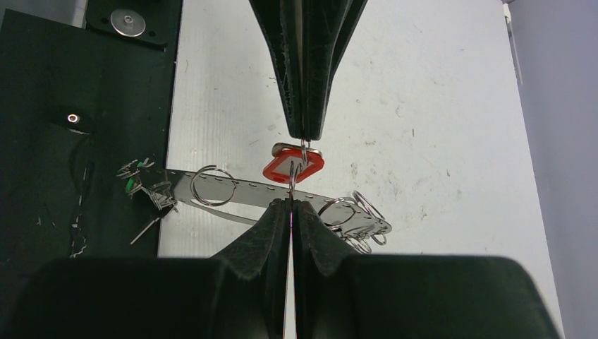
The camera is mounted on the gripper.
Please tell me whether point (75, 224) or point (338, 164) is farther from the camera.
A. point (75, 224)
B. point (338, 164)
B
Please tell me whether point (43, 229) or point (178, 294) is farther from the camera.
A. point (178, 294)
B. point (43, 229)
B
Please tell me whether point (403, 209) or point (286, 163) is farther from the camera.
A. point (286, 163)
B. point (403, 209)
B
